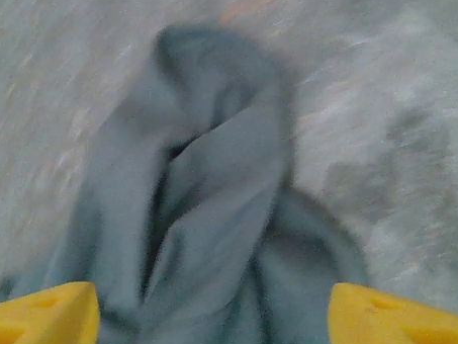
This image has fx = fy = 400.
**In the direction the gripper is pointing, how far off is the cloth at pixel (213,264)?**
4.3 inches

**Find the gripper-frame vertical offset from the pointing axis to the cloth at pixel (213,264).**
down by 3.4 inches

